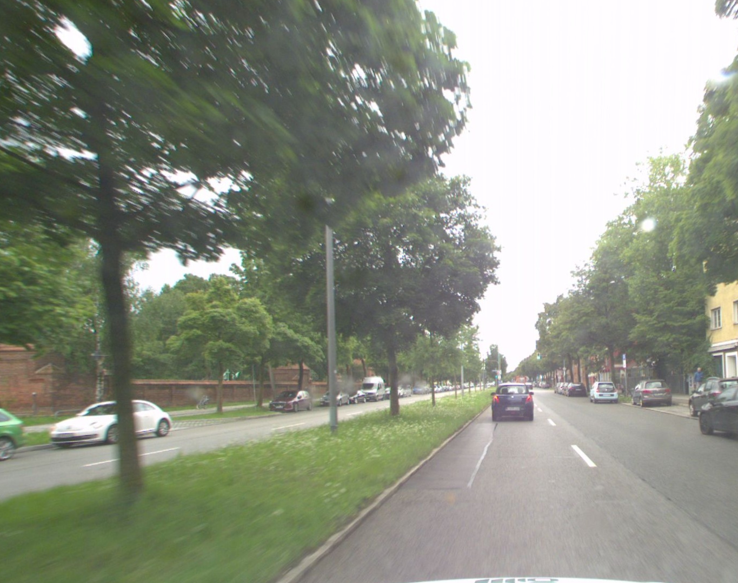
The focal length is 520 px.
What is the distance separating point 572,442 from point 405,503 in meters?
6.84

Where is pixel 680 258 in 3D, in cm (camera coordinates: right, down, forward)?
(946, -117, 1460)

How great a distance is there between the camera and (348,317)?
57.6 ft

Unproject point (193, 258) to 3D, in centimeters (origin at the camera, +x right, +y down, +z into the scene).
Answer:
(-239, -41, 876)

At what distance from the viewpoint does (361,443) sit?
1052 cm

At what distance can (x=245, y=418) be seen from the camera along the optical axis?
33194 millimetres

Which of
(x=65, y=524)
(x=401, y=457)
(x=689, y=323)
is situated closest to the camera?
(x=65, y=524)

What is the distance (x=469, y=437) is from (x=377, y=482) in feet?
22.8

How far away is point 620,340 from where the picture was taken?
39672 mm

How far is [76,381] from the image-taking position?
36.6 metres

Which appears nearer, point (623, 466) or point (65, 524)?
point (65, 524)

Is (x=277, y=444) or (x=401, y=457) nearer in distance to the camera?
(x=401, y=457)

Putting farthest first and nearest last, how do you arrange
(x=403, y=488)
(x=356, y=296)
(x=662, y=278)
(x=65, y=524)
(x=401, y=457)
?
(x=662, y=278), (x=356, y=296), (x=401, y=457), (x=403, y=488), (x=65, y=524)

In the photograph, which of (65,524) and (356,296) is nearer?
(65,524)

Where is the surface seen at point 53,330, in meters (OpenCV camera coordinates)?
(-11.20, 1.68, 23.32)

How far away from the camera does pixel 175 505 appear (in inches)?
229

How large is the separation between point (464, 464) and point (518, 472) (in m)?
1.23

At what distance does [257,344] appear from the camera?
35.3 meters

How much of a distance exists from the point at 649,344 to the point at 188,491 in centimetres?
3699

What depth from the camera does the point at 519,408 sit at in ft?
61.5

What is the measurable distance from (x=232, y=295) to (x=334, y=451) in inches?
1065

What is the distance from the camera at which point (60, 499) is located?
719 centimetres

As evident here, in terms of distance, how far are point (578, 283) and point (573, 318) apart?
3.39m
